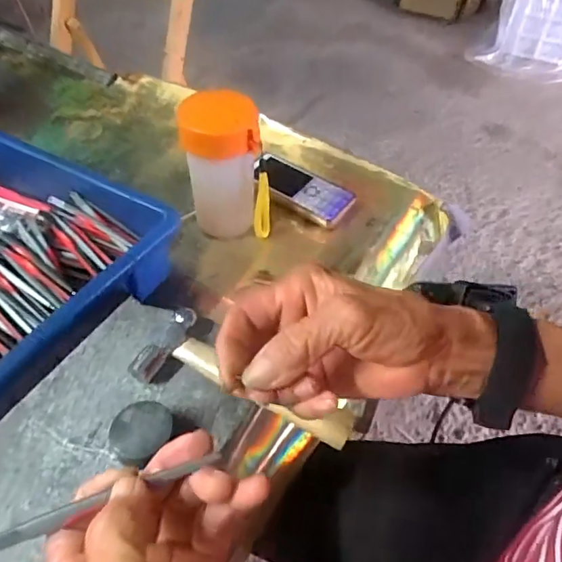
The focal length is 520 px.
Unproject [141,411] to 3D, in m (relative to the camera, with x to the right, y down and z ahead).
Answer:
(-0.086, 0.080, 0.319)

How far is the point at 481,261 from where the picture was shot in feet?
4.198

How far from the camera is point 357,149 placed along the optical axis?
1.480m

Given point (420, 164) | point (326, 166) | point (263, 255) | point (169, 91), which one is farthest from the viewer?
point (420, 164)

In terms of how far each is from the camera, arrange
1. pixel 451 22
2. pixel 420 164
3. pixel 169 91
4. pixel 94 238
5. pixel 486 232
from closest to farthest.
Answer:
pixel 94 238, pixel 169 91, pixel 486 232, pixel 420 164, pixel 451 22

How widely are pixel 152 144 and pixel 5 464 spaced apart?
1.355 feet

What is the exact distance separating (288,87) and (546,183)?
2.880 feet

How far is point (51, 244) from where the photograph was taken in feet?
1.460

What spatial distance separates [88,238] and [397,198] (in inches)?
13.00

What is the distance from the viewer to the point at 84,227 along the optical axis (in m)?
0.464

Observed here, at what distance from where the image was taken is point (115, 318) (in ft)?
1.287

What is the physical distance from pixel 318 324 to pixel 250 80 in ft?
5.395

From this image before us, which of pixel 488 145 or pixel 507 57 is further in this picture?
pixel 507 57

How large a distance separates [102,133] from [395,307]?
0.512m

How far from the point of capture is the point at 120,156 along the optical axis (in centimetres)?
60.0

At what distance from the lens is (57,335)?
0.381m

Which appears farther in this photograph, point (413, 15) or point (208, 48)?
point (413, 15)

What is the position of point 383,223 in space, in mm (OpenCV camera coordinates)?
(110, -61, 552)

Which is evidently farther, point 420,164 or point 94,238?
point 420,164

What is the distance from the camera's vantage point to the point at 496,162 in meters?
1.514

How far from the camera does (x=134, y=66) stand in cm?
166.0

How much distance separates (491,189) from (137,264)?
1262mm

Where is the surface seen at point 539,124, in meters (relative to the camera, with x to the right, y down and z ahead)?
(0.839, -0.507, 1.682)
